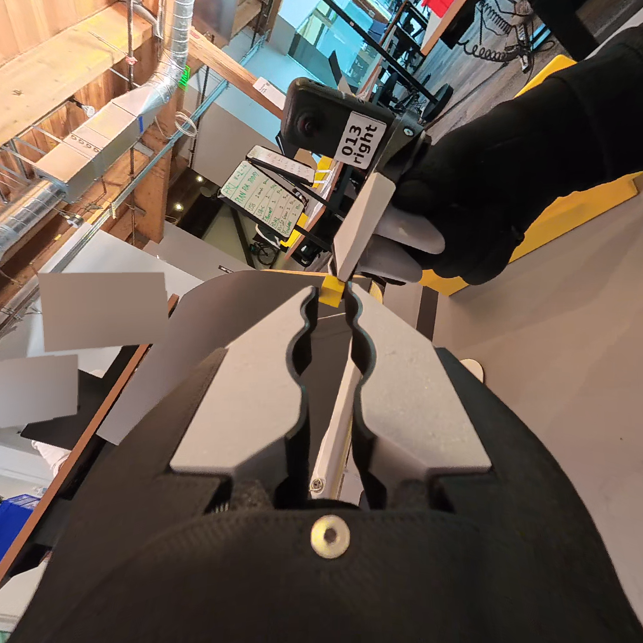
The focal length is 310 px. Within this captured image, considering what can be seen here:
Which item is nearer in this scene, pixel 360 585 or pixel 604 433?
pixel 360 585

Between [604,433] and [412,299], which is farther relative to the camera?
[412,299]

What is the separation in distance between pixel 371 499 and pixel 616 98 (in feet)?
1.48

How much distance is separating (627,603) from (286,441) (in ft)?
0.20

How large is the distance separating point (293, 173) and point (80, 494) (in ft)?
5.18

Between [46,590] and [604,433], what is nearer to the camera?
[46,590]

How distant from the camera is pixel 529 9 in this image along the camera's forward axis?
218.4cm

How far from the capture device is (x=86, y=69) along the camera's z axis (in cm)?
306.1

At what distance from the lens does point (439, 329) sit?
51.8cm

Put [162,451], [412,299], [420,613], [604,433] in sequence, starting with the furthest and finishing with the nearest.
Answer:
[412,299], [604,433], [162,451], [420,613]

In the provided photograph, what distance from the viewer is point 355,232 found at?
15.7 cm

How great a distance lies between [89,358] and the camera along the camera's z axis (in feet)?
12.50

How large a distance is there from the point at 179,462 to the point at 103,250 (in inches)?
207.78

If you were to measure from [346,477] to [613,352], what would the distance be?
44.1cm

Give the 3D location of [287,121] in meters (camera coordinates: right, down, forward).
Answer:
(-0.024, -0.151, 0.237)

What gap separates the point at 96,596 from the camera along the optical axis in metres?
0.04

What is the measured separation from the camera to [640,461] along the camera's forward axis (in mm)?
233

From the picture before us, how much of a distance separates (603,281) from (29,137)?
15.421 ft

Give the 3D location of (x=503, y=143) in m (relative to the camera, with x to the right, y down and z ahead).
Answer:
(0.123, -0.120, 0.205)

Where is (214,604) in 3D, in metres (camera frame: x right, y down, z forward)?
(-0.014, 0.038, 0.043)

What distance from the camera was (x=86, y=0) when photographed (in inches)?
123.82

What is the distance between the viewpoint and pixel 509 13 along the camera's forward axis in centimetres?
234.8

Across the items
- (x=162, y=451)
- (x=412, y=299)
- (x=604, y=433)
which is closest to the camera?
(x=162, y=451)
